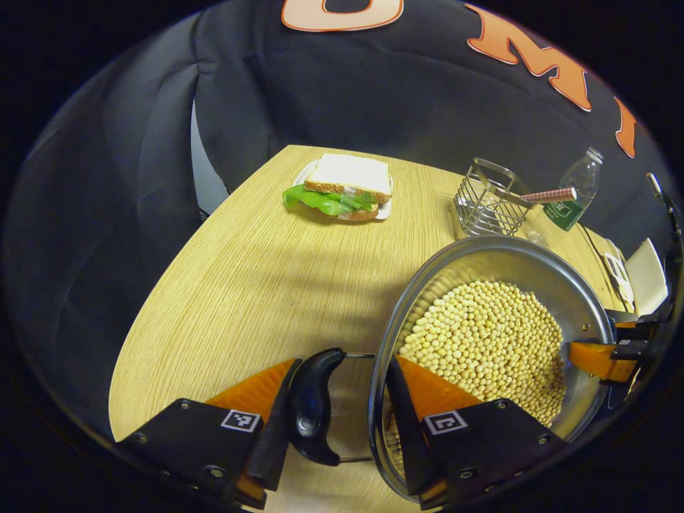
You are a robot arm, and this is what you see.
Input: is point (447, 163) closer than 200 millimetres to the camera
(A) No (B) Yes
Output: A
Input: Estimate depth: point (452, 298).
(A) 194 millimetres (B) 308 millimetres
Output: A
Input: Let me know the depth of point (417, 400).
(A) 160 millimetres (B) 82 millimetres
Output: B
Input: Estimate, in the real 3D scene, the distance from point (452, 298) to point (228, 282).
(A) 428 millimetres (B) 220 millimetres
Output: B
